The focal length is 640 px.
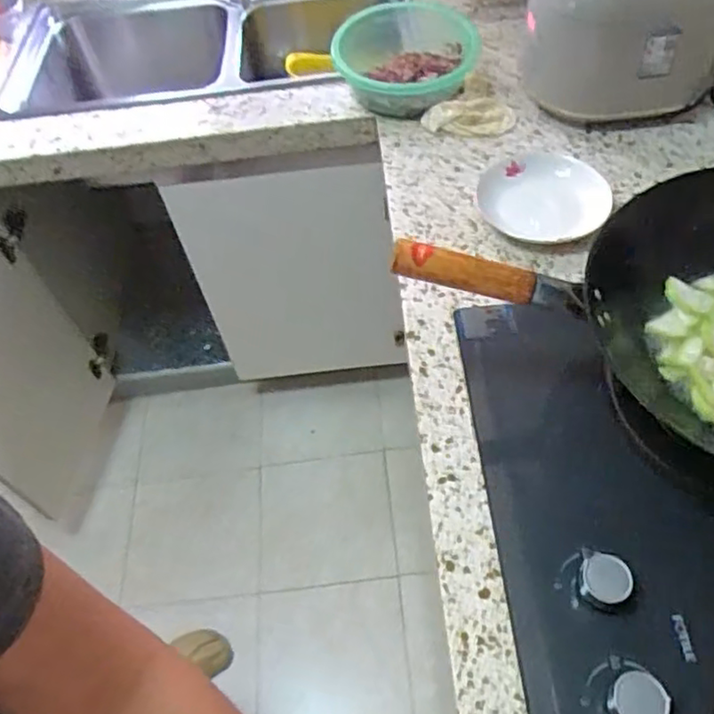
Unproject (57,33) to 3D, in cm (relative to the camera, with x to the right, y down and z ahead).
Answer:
(-57.4, -62.1, 124.4)

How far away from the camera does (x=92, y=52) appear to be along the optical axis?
4.469 feet

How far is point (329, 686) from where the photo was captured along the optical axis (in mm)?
1256

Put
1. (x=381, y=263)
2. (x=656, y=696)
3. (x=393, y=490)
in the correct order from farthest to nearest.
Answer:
(x=393, y=490) → (x=381, y=263) → (x=656, y=696)

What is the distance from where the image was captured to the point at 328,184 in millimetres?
1128

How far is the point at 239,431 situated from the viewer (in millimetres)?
1571

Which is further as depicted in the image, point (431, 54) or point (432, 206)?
point (431, 54)

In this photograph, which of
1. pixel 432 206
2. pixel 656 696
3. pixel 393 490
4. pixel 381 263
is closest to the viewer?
pixel 656 696

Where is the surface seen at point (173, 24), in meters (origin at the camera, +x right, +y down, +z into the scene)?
(-0.373, -0.678, 1.314)

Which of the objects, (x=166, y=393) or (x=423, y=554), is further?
(x=166, y=393)

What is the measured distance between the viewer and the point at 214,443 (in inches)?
60.71

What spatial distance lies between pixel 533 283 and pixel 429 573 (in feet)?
3.112

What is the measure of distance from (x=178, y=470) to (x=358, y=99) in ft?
3.007

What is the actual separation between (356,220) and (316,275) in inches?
7.72

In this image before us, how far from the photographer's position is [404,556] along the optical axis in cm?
136.9

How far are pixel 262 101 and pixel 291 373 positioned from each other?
2.251ft

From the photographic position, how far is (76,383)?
1.475 metres

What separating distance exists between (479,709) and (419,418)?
275 millimetres

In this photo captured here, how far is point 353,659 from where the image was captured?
4.166 ft

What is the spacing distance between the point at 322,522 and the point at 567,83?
0.995 m

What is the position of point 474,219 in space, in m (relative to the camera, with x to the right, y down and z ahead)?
(0.156, -0.184, 0.846)

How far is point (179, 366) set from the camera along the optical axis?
1.547 m

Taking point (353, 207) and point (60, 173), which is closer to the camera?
point (60, 173)
